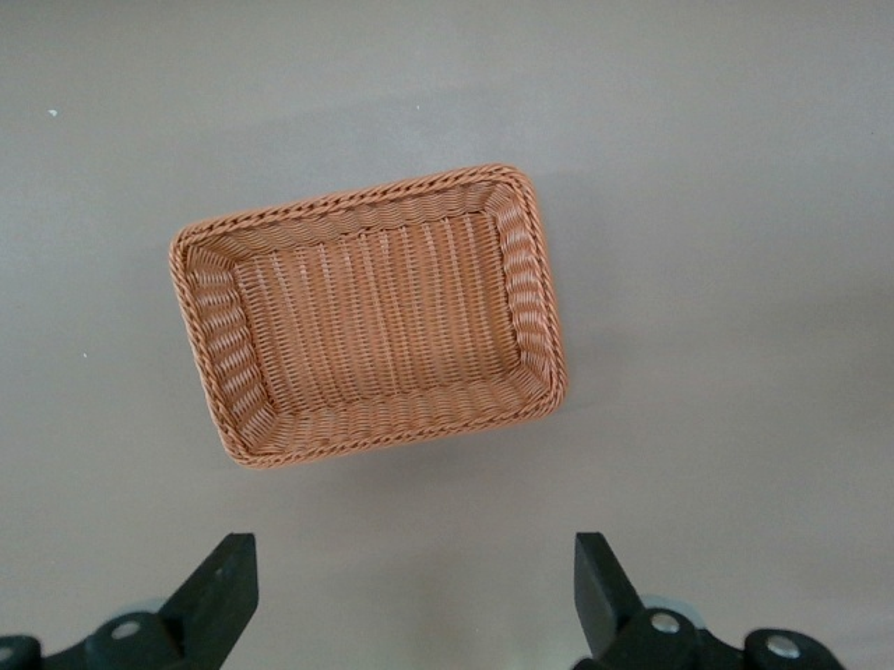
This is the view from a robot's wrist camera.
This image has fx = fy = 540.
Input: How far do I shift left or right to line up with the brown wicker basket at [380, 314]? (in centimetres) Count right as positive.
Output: -6.3
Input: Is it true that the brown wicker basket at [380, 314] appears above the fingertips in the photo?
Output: yes
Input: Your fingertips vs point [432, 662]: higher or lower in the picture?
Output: higher
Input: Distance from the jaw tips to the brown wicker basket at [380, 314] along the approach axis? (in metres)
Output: 0.402
